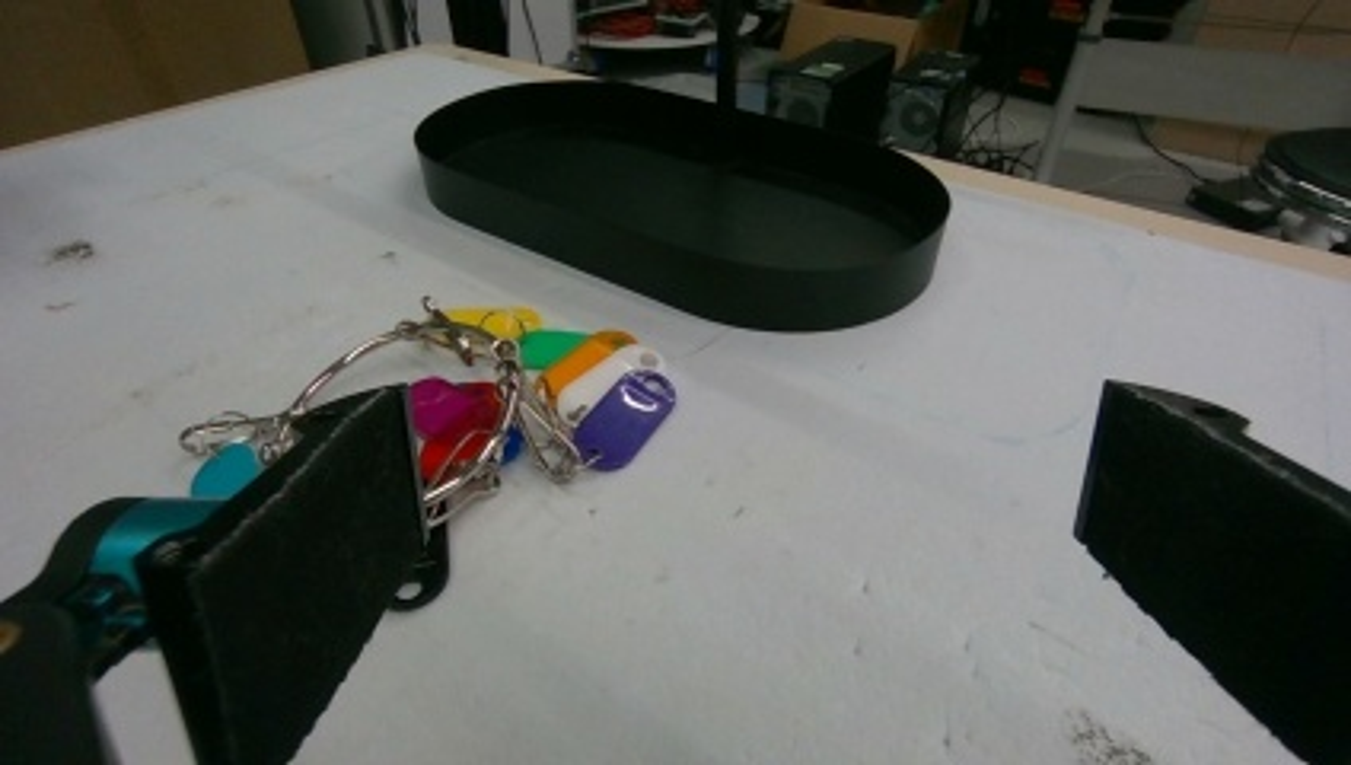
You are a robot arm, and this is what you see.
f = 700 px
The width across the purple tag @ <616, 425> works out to 2.1cm.
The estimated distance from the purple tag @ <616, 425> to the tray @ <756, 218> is 17.5cm.
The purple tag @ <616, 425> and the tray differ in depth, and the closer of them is the purple tag.
